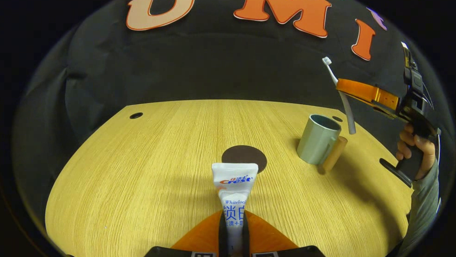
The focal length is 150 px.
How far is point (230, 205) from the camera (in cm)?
12.8
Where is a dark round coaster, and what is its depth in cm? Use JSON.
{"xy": [240, 153], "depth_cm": 29.2}
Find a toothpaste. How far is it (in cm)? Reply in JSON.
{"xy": [234, 176], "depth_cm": 14.4}
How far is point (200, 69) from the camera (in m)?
0.53
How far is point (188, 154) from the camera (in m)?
0.28
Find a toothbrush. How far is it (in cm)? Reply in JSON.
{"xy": [353, 130], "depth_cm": 17.2}
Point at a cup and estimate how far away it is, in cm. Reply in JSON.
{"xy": [322, 128], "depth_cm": 22.6}
